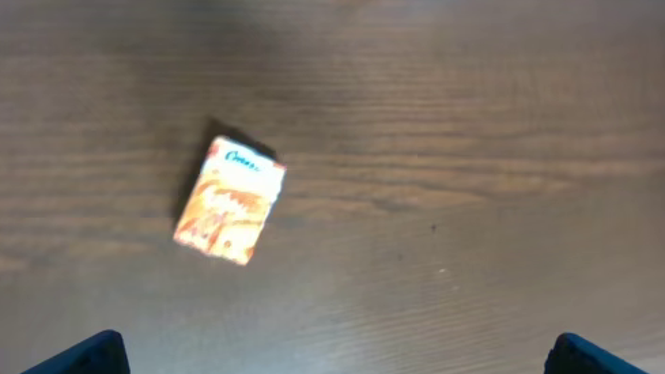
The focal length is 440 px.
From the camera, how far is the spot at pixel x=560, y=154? ~0.413 meters
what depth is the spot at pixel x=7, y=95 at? ~0.291 meters
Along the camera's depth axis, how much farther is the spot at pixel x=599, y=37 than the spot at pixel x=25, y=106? ~0.159 meters
